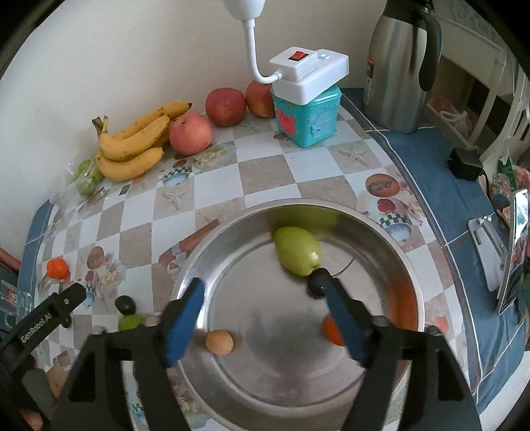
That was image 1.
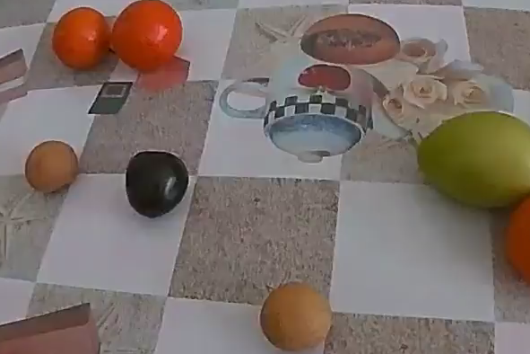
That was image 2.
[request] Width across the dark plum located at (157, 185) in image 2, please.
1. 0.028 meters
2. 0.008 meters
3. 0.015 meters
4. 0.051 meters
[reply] 1. 0.028 meters
